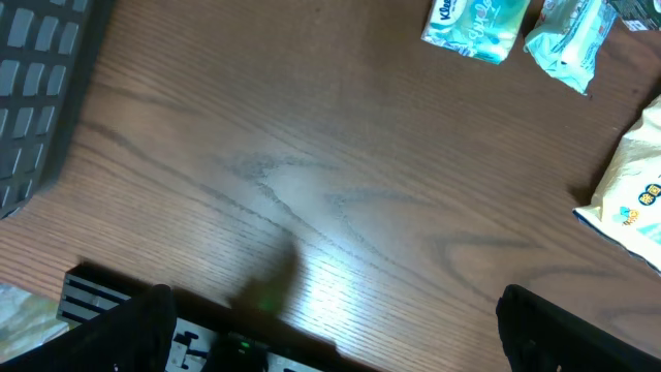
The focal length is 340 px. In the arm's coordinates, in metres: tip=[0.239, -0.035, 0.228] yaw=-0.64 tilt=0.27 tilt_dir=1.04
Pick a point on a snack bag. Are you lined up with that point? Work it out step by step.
Snack bag: at (623, 212)
Spot straight below the gripper: (339, 173)
Gap right in the picture ~ 0.262 m
Gap up in the picture ~ -0.028 m
Picture right, in the arm's axes = (cos(yaw), sin(yaw)) = (cos(-0.64), sin(-0.64)) = (0.802, -0.597)
Picture up, in the arm's axes = (-sin(yaw), cos(yaw)) = (0.597, 0.802)
Move = gap right * picture right + gap up * picture up = 0.262 * (0.802, -0.597) + (-0.028) * (0.597, 0.802) = (0.193, -0.179) m
New position = tip + move = (0.239, -0.035) + (0.193, -0.179) = (0.432, -0.214) m
Length of the move = sqrt(0.193**2 + (-0.179)**2) = 0.263 m
Lined up (within 0.02 m)? 0.263 >= 0.02, so no
